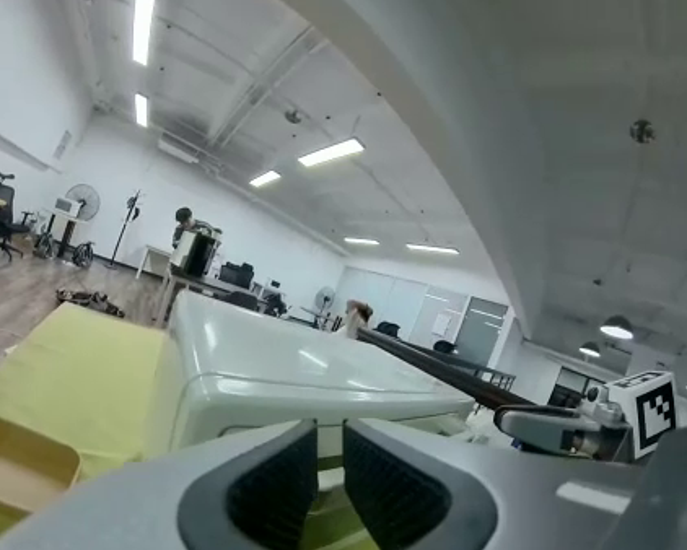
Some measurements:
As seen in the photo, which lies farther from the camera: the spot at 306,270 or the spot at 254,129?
The spot at 306,270
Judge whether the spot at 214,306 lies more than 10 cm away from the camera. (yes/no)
Yes
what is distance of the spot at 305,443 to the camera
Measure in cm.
Approximately 8.7 cm
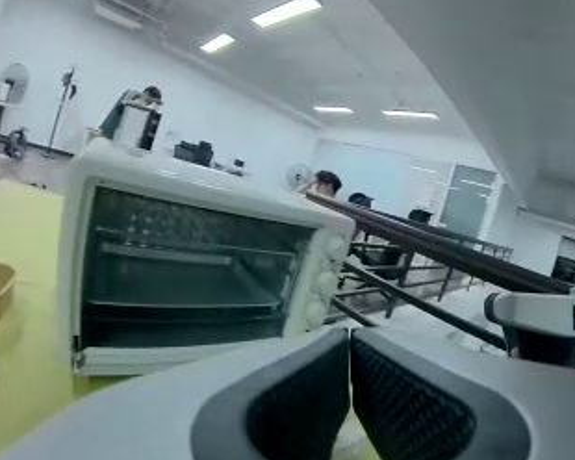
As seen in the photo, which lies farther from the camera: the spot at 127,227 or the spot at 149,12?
The spot at 149,12
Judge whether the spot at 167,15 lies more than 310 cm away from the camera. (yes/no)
Yes
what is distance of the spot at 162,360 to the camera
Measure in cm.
Approximately 37.4 cm
